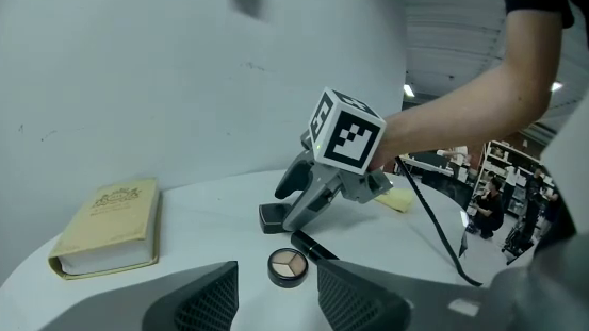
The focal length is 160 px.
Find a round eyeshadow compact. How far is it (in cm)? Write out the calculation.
Pixel: (288, 265)
Edge pixels: (268, 268), (307, 268)
Apparent size = 307 - 268 = 39 px
Physical size ~ 4.5 cm
Depth = focal length * physical size / apparent size = 160 * 4.5 / 39 = 18.5 cm
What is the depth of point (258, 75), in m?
0.401
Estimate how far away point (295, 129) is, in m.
0.562
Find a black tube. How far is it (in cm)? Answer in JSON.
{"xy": [301, 240], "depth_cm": 22.0}
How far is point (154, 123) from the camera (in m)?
0.290
